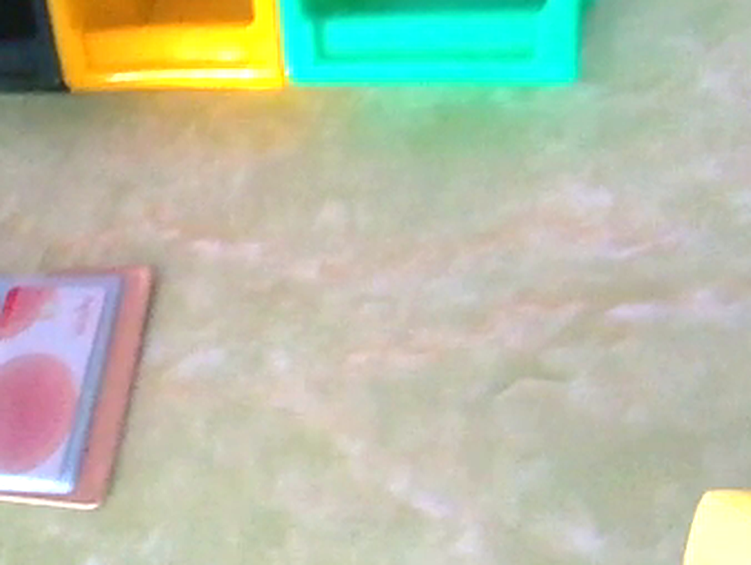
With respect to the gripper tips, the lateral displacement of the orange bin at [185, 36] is 3 cm to the left.
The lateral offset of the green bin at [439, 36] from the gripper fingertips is 7 cm to the right.
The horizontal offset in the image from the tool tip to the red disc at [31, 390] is 10 cm to the left.
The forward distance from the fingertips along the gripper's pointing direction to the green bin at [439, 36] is 27 cm.
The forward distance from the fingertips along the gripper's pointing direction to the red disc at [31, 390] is 24 cm.
